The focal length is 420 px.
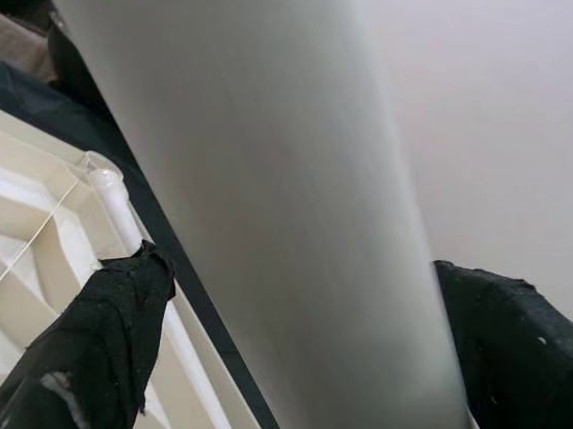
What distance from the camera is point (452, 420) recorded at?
0.073 metres

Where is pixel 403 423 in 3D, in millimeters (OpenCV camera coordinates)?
(19, 34, 67)

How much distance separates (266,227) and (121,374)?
3.6 cm

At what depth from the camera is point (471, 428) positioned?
0.077 metres

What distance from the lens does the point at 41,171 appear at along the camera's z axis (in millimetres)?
416

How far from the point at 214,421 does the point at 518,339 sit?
29.1cm

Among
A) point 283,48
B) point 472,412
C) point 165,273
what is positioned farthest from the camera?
point 165,273

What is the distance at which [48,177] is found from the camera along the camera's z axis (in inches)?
16.57

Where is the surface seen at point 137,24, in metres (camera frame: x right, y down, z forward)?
(-0.020, -0.026, 0.057)

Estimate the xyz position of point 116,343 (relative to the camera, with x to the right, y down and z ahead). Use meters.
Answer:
(-0.028, 0.021, 0.068)

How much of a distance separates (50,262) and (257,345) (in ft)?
1.034

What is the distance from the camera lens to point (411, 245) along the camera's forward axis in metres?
0.065

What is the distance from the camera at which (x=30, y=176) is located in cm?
40.2

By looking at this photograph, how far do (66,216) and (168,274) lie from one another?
36.3cm

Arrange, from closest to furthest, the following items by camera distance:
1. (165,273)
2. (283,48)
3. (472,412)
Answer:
(283,48) → (472,412) → (165,273)

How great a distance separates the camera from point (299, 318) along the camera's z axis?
63 mm

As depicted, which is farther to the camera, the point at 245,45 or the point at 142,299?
the point at 142,299

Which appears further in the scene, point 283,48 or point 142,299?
point 142,299

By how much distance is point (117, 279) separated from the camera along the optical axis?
0.255ft

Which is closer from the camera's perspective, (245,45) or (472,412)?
(245,45)

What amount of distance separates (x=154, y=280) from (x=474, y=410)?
6.8 centimetres

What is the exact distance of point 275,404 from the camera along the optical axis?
7.6 centimetres

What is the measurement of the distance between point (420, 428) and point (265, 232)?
1.64 inches
